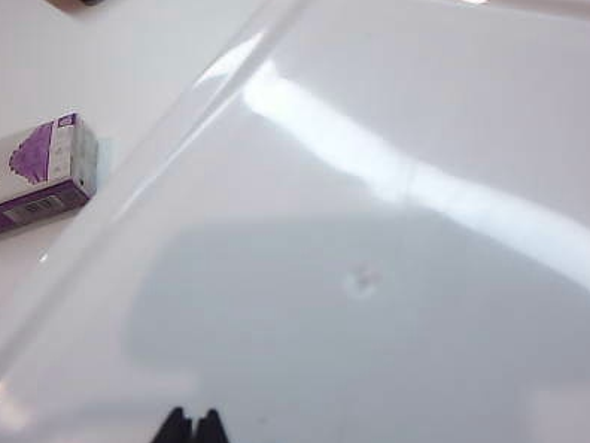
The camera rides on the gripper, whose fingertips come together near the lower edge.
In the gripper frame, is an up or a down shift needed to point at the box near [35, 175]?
Down.
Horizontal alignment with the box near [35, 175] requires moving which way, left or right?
Left.
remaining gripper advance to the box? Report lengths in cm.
25.4 centimetres.
